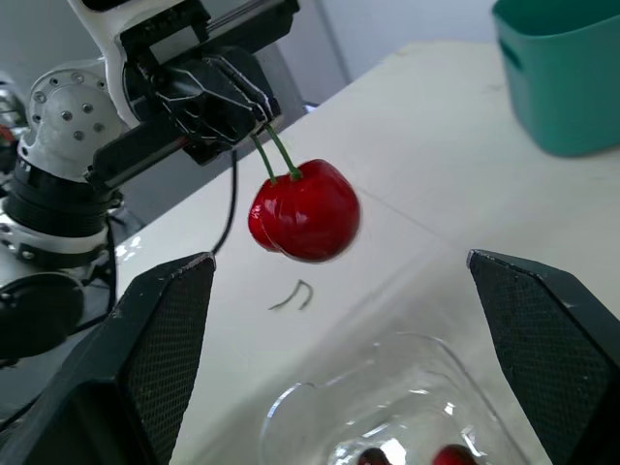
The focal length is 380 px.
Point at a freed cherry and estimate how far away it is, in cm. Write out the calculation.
Pixel: (308, 215)
Endpoints: (285, 175), (326, 260)
Apparent size = √((326 − 285)² + (260 − 175)²) = 94 px
Physical size ≈ 3.1 cm
Depth = focal length × physical size ÷ apparent size = 380 × 3.1 ÷ 94 = 12.5 cm
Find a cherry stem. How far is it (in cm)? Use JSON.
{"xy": [294, 170], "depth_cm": 12.4}
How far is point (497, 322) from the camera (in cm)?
8.8
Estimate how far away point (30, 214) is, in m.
0.233
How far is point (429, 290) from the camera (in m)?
0.361
